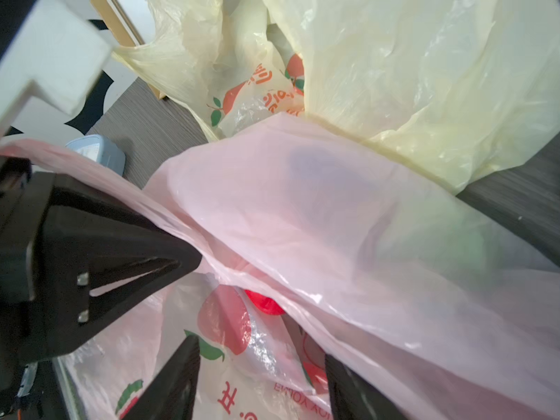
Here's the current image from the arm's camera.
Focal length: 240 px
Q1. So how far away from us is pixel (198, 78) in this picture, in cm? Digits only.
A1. 25

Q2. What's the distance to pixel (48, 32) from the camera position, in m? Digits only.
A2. 0.07

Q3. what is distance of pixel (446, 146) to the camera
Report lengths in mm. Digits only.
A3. 165

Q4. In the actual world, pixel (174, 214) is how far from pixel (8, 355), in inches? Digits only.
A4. 3

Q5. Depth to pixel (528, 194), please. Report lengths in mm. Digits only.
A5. 188

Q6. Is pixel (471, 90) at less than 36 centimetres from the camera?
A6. yes

